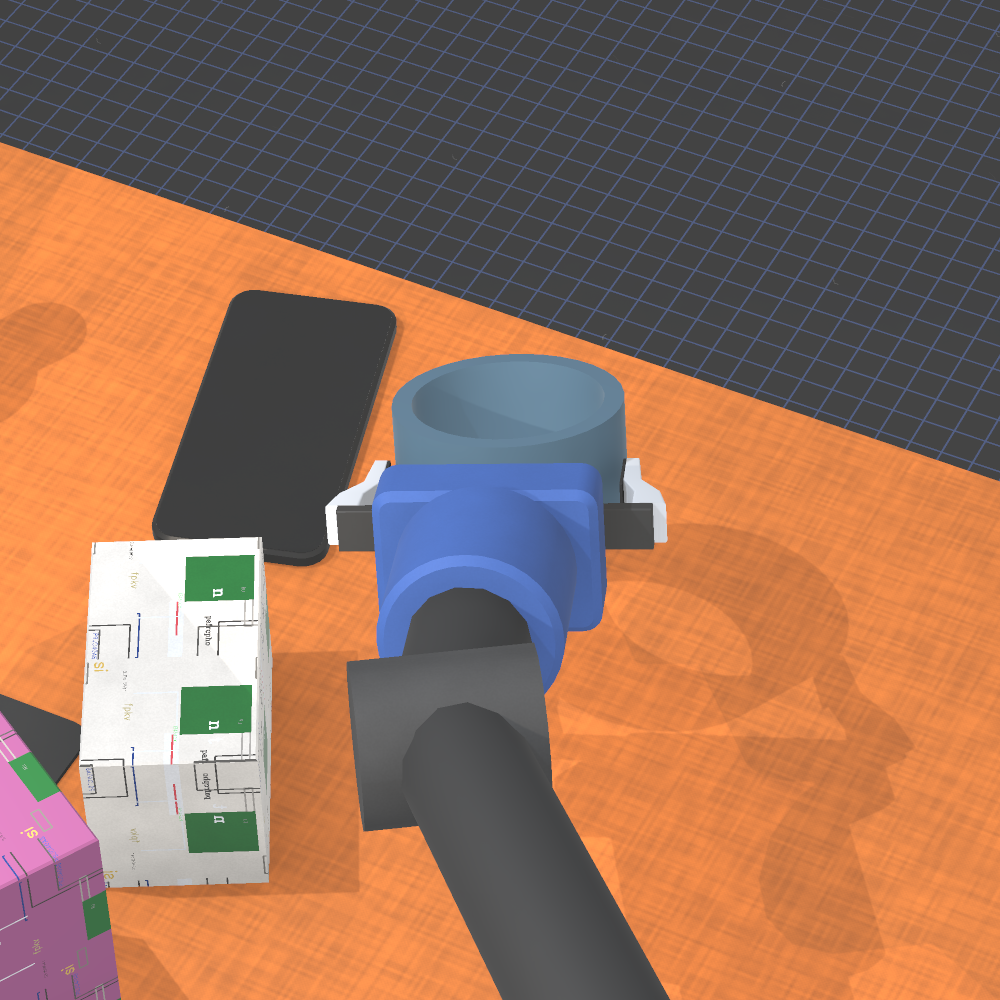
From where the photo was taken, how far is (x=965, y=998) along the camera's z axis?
152.6 centimetres

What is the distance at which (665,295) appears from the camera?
10.354 ft

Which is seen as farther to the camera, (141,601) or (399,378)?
(399,378)

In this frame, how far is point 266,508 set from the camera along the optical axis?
5.583 feet

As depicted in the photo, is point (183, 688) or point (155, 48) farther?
point (155, 48)

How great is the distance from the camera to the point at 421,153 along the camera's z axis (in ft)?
10.76

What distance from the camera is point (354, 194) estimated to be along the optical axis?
3245 mm

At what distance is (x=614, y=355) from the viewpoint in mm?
1775

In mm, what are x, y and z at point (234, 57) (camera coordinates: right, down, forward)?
(-224, -373, 3369)

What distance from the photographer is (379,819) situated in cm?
134.9

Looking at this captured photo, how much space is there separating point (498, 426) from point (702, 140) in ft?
5.58

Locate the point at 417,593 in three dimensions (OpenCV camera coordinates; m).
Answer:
(-0.029, 0.033, 1.423)

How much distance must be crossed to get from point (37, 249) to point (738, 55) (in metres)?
1.60

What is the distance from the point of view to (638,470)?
1544 millimetres

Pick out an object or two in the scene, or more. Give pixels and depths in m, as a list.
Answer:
- box [178, 712]: 1.534 m

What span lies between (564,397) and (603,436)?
0.06 m

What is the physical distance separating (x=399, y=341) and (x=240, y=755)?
31.9cm

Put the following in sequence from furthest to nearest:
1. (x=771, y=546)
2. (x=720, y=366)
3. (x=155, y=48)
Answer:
(x=155, y=48) → (x=720, y=366) → (x=771, y=546)
